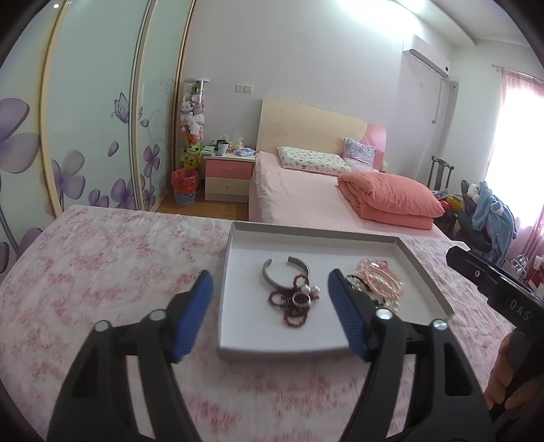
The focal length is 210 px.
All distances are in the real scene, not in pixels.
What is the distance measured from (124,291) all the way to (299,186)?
133.9cm

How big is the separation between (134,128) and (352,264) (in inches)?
57.54

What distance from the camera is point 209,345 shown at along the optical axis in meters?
0.181

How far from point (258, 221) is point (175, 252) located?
3.001ft

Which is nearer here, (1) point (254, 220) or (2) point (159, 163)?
(1) point (254, 220)

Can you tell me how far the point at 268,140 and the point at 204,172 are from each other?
70.8cm

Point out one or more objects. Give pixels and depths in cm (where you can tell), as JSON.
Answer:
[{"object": "white shallow tray", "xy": [306, 238], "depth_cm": 34.6}, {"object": "floral pink cloth", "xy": [101, 265], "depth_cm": 22.8}, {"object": "silver cuff bangle", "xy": [272, 276]}]

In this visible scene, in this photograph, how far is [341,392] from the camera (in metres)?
0.147

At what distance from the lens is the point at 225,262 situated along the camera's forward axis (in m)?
0.250

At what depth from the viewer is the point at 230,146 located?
1.913m

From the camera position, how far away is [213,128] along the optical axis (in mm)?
1947

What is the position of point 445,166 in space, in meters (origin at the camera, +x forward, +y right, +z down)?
(1.943, 2.272, -0.719)

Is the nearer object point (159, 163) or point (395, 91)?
point (159, 163)

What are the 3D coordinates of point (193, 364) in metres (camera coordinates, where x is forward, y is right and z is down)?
(0.158, -0.076, 0.138)

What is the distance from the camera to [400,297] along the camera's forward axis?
270mm

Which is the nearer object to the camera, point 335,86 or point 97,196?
point 97,196

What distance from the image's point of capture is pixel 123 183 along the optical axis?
111.9 centimetres

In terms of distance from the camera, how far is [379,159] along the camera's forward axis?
216.0cm
